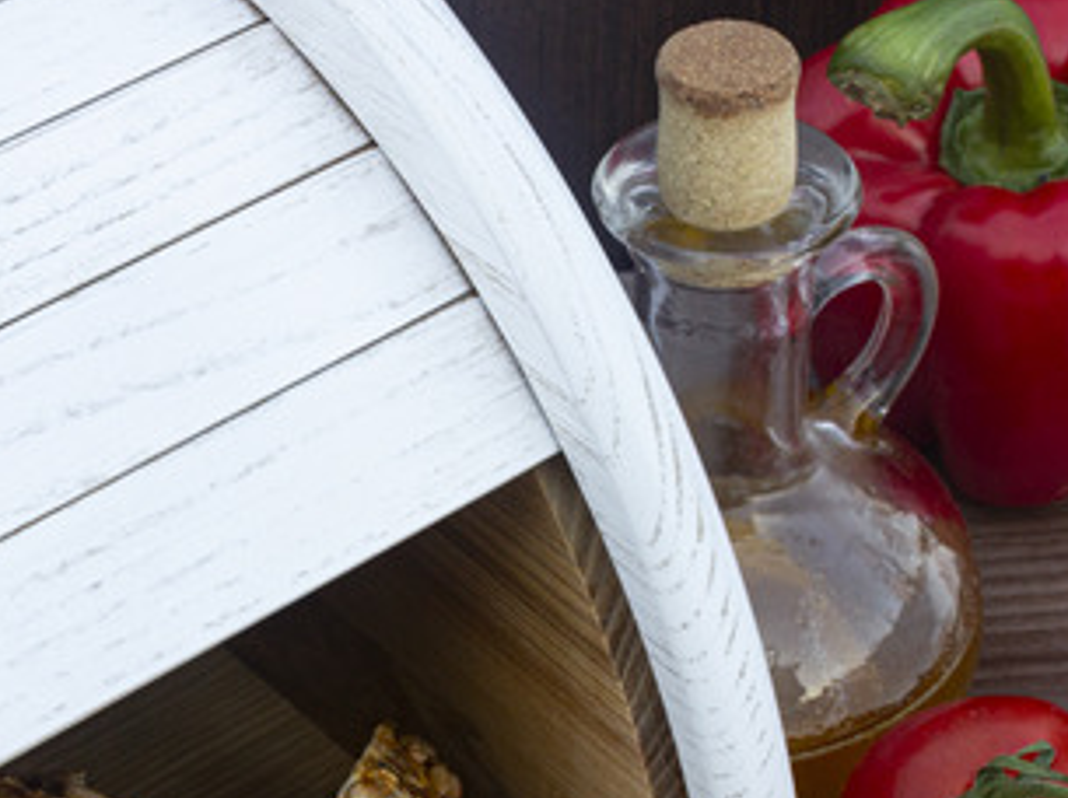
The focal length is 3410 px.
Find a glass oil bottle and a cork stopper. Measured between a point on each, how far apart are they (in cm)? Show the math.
Glass oil bottle: at (768, 407), depth ≈ 72.1 cm
Cork stopper: at (726, 124), depth ≈ 64.8 cm
Difference in the image plane ≈ 5.0 cm
Depth difference = 72.1 - 64.8 = 7.3 cm
Distance = √(difference in the image plane² + depth difference²) = √(5.0² + 7.3²) = 8.8 cm
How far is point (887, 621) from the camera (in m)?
0.74
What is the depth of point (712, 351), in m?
0.71
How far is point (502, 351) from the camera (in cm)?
61.2
